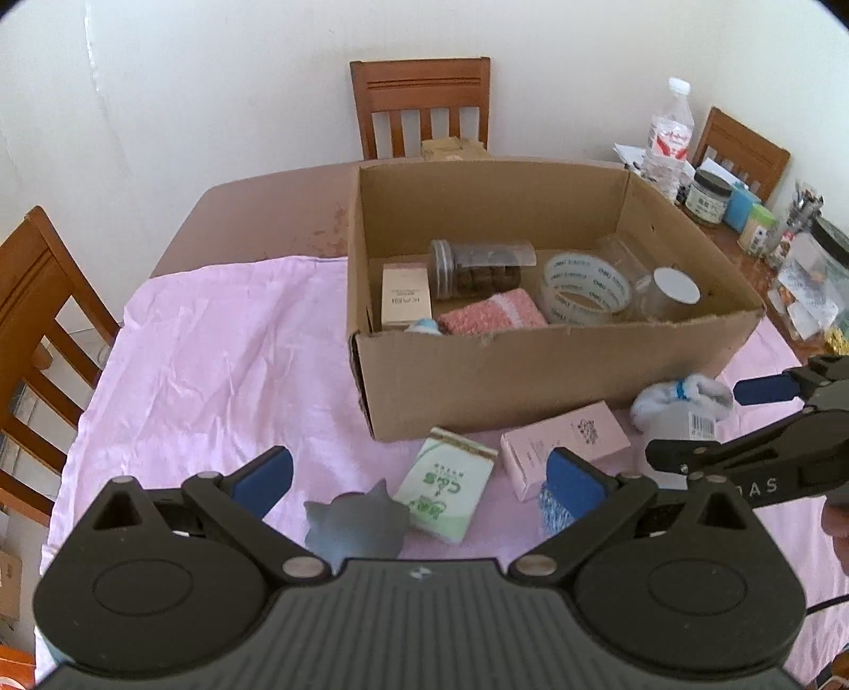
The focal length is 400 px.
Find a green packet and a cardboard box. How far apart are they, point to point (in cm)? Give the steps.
Green packet: at (440, 492), depth ≈ 21.8 cm
Cardboard box: at (417, 381), depth ≈ 20.9 cm
Gap across the image ≈ 6.6 cm
Depth gap = 21.8 - 20.9 = 0.9 cm
Distance = √(gap across the image² + depth gap²) = √(6.6² + 0.9²) = 6.7 cm
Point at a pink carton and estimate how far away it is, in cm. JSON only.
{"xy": [590, 432], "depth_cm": 23.0}
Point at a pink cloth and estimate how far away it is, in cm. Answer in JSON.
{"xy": [228, 362], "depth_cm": 30.3}
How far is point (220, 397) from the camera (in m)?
0.28
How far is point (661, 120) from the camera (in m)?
0.39
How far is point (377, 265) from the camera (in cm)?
38.2
